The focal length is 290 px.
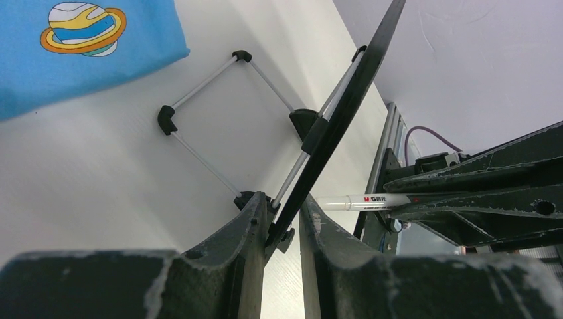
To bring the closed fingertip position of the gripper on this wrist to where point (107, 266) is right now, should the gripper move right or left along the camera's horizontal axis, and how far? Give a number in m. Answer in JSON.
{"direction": "left", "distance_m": 0.019}

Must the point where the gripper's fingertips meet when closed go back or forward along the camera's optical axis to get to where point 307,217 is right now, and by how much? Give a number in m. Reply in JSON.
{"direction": "back", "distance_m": 0.046}

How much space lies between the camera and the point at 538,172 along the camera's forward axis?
0.572 feet

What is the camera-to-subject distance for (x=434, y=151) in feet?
2.715

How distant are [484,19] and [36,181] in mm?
791

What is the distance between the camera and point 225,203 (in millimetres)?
269

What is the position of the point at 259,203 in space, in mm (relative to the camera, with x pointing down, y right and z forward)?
(18, -11, 119)

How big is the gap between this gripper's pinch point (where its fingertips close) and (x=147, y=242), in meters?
0.120

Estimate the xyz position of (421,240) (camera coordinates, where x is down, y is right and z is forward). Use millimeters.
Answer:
(188, 318, 671)

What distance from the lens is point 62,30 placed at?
17.8cm

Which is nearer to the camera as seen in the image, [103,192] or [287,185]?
[103,192]

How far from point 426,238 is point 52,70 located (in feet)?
2.496

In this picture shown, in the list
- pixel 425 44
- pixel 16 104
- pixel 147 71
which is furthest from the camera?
pixel 425 44

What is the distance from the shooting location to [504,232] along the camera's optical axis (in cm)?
18.6

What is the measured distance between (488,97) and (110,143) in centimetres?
80.6

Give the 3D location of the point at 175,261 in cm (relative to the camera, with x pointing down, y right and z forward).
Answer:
(1.2, -1.4, 3.5)

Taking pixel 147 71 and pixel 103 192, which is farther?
pixel 147 71

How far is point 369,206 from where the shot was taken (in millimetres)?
171

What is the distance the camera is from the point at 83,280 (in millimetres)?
32

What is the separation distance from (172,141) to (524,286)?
246 millimetres

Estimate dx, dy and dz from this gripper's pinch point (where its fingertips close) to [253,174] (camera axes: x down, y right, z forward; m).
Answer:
(-0.004, -0.032, 0.158)

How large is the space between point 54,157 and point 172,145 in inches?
3.23

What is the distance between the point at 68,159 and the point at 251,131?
175 mm

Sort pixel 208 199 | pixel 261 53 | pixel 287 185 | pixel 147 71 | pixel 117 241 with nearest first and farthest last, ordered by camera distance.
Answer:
pixel 117 241
pixel 147 71
pixel 208 199
pixel 287 185
pixel 261 53

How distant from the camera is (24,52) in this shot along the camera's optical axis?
0.531 ft

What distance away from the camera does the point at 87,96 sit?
0.656ft

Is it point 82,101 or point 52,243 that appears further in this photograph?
point 82,101
